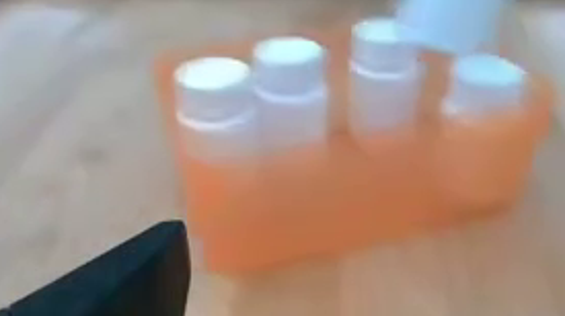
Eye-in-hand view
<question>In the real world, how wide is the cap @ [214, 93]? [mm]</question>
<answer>Width-wise, the cap @ [214, 93] comes in at 34 mm.</answer>
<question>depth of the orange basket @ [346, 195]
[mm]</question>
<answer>From the lens, the orange basket @ [346, 195] is about 301 mm away.</answer>
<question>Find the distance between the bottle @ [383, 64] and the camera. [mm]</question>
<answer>The camera sees the bottle @ [383, 64] at a depth of 367 mm.</answer>
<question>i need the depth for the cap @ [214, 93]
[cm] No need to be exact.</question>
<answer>In this image, the depth of the cap @ [214, 93] is roughly 31 cm.</answer>
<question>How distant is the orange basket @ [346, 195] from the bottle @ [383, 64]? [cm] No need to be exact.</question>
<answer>The bottle @ [383, 64] and the orange basket @ [346, 195] are 9 cm apart.</answer>
